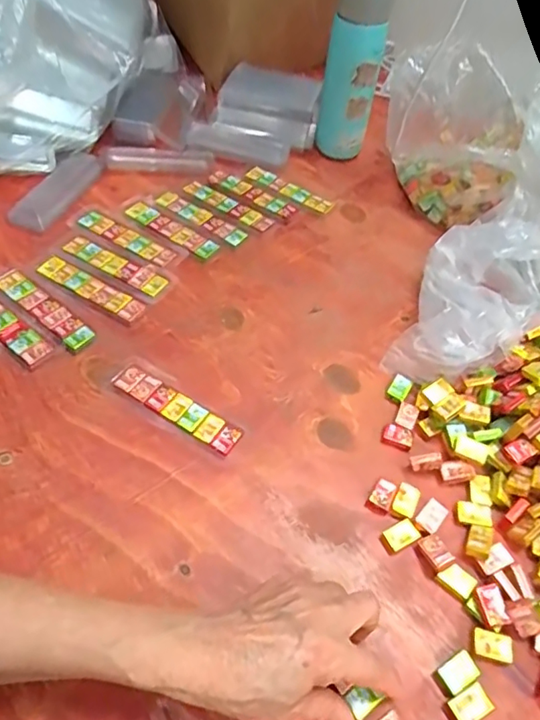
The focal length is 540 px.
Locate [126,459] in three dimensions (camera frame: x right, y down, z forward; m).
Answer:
(-0.115, 0.080, 0.431)

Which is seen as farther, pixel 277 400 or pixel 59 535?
pixel 277 400

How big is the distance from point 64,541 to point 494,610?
30.6 centimetres

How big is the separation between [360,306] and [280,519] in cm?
24.6

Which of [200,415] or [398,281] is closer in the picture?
[200,415]

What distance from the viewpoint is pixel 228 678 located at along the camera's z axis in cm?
29.1

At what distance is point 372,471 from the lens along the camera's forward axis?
441 millimetres

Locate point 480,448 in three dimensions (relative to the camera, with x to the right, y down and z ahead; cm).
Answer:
(17.3, 7.3, 44.0)

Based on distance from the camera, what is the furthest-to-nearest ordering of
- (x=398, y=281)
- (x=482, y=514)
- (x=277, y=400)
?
(x=398, y=281), (x=277, y=400), (x=482, y=514)

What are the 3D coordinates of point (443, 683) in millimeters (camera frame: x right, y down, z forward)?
(113, 210, 349)

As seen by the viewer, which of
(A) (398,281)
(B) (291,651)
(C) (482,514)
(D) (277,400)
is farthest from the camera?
(A) (398,281)

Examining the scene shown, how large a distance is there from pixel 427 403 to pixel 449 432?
0.034 m

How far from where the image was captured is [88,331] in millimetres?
496

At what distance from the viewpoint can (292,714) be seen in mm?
301

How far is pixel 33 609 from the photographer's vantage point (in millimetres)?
289

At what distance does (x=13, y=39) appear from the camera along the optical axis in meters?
0.487

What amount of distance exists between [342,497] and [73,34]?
0.614m

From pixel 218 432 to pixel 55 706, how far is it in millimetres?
210

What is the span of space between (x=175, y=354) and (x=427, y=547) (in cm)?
27.0

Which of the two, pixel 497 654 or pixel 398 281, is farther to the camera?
pixel 398 281

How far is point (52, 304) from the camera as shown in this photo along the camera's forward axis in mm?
510

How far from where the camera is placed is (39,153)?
0.624 meters

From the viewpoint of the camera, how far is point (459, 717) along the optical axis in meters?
0.338
